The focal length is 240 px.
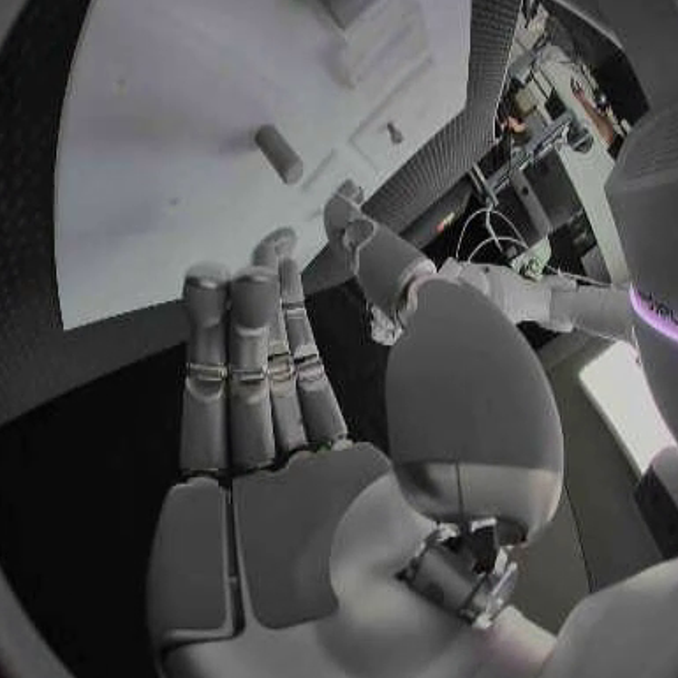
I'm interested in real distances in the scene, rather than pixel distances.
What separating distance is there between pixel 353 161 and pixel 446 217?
1658 millimetres

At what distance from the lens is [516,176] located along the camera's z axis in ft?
2.971

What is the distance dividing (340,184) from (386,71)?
0.129 meters

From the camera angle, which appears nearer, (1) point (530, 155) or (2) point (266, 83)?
(2) point (266, 83)

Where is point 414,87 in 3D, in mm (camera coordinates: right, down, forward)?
(75, -202, 174)

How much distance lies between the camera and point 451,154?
0.403 metres

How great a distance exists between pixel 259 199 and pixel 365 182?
167 millimetres

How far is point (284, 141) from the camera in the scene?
128 millimetres

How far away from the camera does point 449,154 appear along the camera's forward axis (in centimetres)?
39.8

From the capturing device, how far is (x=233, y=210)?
0.191 m

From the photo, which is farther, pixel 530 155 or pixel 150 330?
pixel 530 155

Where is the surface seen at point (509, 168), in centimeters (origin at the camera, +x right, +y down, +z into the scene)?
(89.3, -69.9, 89.5)

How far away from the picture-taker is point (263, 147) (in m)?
0.132

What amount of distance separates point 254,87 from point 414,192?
47.0 cm

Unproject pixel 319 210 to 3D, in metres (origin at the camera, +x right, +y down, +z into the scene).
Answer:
(-0.027, -0.137, 0.295)

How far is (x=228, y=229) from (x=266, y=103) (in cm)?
11.3

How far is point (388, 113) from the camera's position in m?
0.192

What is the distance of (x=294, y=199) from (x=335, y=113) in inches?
3.69

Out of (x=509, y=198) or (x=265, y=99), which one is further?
(x=509, y=198)

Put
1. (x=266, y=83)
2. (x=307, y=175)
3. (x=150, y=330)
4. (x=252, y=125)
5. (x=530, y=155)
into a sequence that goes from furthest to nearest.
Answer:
(x=530, y=155), (x=150, y=330), (x=307, y=175), (x=252, y=125), (x=266, y=83)

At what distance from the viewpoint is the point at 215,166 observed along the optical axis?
13.9cm

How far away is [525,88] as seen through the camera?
0.736 metres

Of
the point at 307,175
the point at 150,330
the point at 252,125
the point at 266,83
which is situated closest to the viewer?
the point at 266,83
